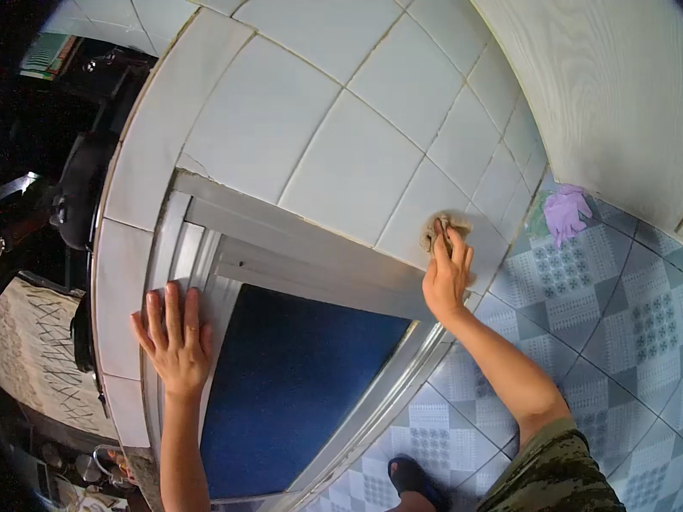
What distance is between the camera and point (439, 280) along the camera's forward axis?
384 millimetres

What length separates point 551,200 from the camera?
0.486 metres

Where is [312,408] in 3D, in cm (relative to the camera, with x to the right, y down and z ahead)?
(-8.4, 38.6, 58.8)

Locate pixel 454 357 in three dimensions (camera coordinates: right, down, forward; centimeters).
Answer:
(30.4, 27.9, 63.5)

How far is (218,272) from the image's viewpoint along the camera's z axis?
290 mm

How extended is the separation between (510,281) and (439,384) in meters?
0.344

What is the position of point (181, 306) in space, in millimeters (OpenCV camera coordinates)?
(-189, 57, 263)

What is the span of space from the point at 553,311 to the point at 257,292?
2.210ft

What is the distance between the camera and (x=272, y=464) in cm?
65.6

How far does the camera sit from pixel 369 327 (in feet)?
1.792

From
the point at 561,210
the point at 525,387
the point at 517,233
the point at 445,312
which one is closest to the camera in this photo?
the point at 525,387

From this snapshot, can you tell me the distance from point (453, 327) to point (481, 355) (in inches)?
2.45

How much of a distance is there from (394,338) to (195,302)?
0.421 m

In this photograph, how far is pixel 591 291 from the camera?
39.6 cm

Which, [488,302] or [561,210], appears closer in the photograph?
[561,210]

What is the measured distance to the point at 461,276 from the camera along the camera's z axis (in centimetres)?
38.8

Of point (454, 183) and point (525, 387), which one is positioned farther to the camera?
point (454, 183)

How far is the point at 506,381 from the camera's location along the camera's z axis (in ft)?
0.912

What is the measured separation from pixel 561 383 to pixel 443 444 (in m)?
0.368

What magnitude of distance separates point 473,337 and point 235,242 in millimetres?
349

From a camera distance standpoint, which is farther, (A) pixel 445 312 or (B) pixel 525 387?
(A) pixel 445 312

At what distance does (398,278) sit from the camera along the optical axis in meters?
0.444

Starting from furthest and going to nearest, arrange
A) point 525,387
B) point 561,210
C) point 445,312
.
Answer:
point 561,210 > point 445,312 > point 525,387
